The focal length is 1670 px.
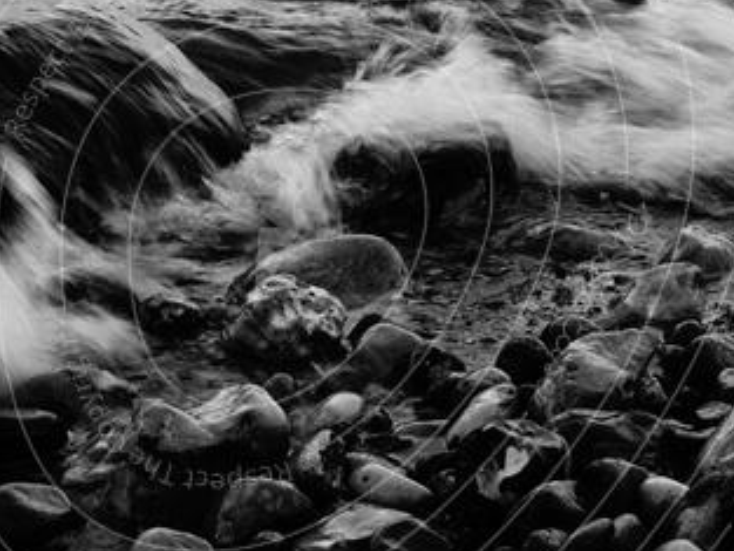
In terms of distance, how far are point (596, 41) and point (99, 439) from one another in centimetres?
597

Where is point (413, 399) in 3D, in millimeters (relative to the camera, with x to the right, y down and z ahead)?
(187, 500, 6704)

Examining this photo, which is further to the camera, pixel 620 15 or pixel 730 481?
pixel 620 15

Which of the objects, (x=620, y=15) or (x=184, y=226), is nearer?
(x=184, y=226)

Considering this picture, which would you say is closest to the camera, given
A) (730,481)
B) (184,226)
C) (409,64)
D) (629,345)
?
(730,481)

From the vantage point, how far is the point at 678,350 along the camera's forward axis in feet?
22.1

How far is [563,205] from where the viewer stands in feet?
29.0

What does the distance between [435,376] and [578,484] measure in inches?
43.9

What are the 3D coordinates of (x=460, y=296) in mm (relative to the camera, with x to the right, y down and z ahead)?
(433, 98, 7757)

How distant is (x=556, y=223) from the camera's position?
8.46 metres

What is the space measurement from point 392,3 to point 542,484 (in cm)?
642

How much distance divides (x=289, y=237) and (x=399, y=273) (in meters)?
0.78

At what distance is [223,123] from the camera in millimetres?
9540

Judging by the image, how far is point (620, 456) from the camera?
597 centimetres

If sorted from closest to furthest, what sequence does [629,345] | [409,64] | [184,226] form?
[629,345] < [184,226] < [409,64]

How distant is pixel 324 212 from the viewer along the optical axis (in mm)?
8617

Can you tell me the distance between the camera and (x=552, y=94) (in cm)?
1047

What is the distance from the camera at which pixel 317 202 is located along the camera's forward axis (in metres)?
8.69

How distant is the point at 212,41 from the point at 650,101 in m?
2.82

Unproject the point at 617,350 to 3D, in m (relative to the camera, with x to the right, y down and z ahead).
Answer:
(0.99, 0.30, 6.65)

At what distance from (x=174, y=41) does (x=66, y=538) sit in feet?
17.9

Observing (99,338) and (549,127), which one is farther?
(549,127)

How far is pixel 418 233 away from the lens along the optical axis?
850cm
